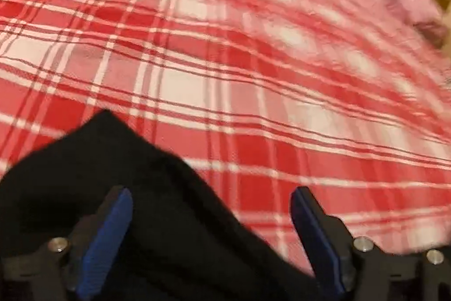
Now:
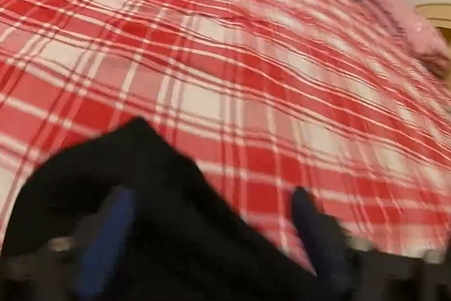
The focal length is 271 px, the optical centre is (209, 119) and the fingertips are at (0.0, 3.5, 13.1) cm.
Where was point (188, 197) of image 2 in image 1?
[176, 199]
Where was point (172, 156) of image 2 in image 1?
[154, 153]
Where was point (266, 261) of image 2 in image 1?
[260, 269]
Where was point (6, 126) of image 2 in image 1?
out of view
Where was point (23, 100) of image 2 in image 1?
out of view
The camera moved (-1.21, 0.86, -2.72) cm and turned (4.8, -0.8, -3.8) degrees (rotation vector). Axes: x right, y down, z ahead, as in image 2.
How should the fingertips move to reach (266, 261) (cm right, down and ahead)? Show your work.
In image 1: (260, 269)
Lens distortion: noticeable, but triangulation still works here
Without the rotation = (260, 269) rotated by (-4.8, 0.8, 3.8) degrees = (255, 304)
Shift in y = 304 - 261 = 43 px
Pixels from centre = 304 - 119 = 185 px
Depth = (focal length * move down - pixels from centre * move ahead) / shift = (271 * 0.86 - 185 * (-2.72)) / 43 = (233.06 - (-503.2)) / 43 = 736.26 / 43 = 17.1 cm
Right of the camera ~ 4.1 cm
Down from the camera ~ 10.2 cm
From the fingertips = (right, down, depth) - fingertips = (4.1, 10.2, 17.1) - (0.0, 3.5, 13.1) = (4.1, 6.7, 4.0) cm
Would closing now pinch that exact spot? no
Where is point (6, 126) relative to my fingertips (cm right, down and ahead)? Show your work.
In image 1: out of view, so can't triangulate
Depth by eye ~ 17.2 cm
Right of the camera ~ -16.2 cm
Down from the camera ~ 0.6 cm
From the fingertips = (right, down, depth) - fingertips = (-16.2, 0.6, 17.2) - (0.0, 3.5, 13.1) = (-16.2, -2.9, 4.1) cm
Would closing now pinch that exact spot? no
